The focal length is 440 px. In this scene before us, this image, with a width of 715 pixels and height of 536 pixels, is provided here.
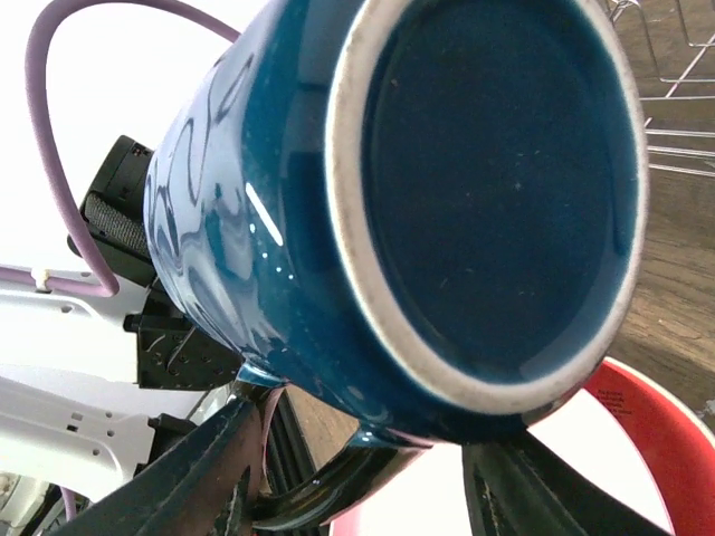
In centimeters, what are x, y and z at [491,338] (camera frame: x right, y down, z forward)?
(1.9, 1.0, 6.2)

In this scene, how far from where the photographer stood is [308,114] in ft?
0.158

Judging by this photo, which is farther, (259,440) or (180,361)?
(180,361)

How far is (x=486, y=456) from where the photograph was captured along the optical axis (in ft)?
0.226

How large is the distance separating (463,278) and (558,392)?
2.3cm

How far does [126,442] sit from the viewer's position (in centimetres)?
37.0

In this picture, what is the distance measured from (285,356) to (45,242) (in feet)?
2.159

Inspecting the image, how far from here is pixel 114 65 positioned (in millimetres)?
539

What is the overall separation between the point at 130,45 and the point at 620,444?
2.090 ft

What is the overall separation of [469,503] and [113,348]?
26.5cm

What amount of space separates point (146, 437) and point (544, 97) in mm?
423

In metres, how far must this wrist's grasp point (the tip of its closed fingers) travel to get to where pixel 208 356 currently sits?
0.208

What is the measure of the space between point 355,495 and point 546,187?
0.205 feet

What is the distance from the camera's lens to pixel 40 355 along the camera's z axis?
10.72 inches

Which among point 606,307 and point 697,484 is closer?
point 606,307

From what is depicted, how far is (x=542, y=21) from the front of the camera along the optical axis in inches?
2.53

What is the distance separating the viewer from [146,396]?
2.346 feet

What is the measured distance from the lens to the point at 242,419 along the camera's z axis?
7.7cm

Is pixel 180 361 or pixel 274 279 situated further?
pixel 180 361

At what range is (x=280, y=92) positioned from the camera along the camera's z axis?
0.049 meters

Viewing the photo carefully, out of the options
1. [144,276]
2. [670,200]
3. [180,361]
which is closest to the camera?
[144,276]

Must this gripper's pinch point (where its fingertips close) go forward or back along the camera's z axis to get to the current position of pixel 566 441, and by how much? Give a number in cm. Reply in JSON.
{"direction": "forward", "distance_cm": 13.5}

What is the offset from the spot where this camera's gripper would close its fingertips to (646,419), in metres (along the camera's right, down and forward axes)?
(0.147, 0.043, 0.125)

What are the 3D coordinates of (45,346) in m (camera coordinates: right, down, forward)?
(-0.193, 0.049, 0.268)

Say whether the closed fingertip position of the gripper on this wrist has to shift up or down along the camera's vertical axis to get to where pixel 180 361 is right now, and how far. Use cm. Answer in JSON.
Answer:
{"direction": "down", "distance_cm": 2.5}

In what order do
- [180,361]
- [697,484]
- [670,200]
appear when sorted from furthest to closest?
[670,200]
[180,361]
[697,484]

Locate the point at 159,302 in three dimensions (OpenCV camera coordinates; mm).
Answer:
(-123, 21, 272)
